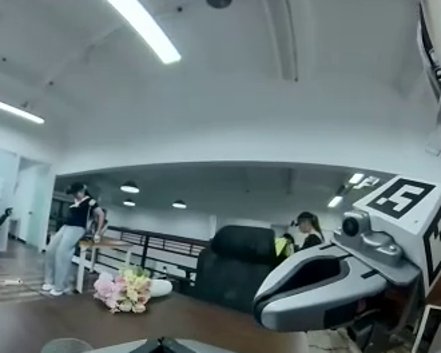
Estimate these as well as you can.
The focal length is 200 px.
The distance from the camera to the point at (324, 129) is 2.6m.
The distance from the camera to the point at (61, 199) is 4.1m.
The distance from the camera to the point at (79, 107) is 3.7m.
